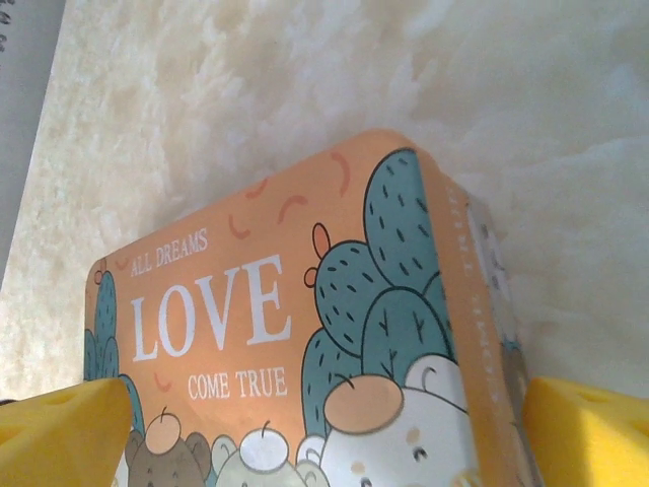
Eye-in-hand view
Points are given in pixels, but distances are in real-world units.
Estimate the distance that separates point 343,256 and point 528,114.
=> 10.0 centimeters
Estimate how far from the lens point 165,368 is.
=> 14.3 centimeters
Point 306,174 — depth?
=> 11.3 centimeters
